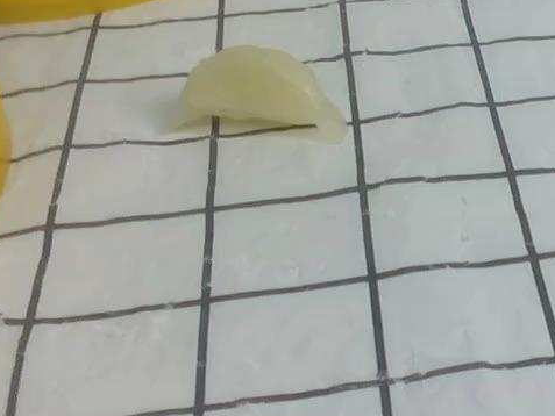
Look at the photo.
- At what distance from the camera does the spot at pixel (523, 235) appear?
- 31 cm.
- How far back from the lens is the spot at pixel (230, 219)?
- 34 cm.
- Which is more close to camera, the spot at pixel (454, 26) or the spot at pixel (12, 320)?
- The spot at pixel (12, 320).
- Find the distance between the spot at pixel (105, 251) and the camera.
- 33 cm.
- Say the depth of the spot at pixel (499, 370).
- 27 cm.
